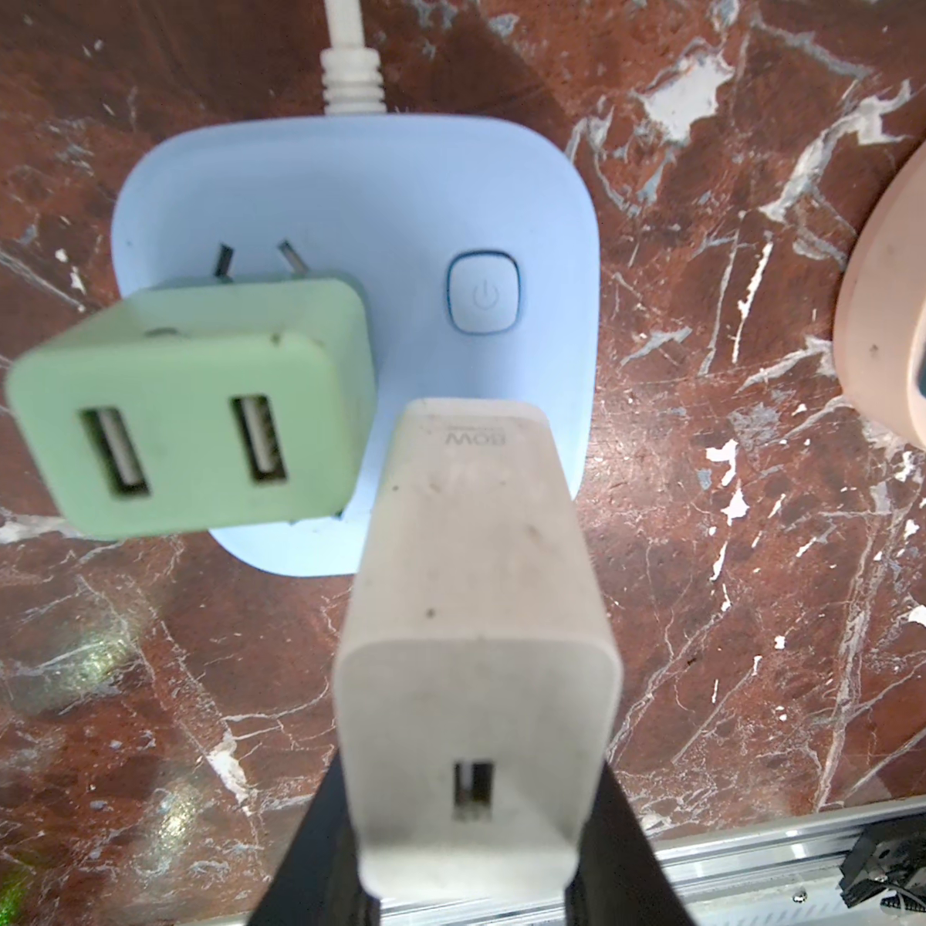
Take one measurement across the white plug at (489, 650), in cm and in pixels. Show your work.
Real span ≈ 2.9 cm
Edge pixels: (339, 650), (616, 650)
Span in pixels = 616 - 339 = 277 px
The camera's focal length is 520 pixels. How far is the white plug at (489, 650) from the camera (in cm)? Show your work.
Distance = focal length * real span / span in pixels = 520 * 2.9 / 277 = 5.4 cm
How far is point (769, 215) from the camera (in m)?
0.14
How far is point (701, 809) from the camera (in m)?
0.29
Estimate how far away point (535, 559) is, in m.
0.06
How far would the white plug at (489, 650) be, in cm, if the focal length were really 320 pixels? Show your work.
Distance = focal length * real span / span in pixels = 320 * 2.9 / 277 = 3.4 cm
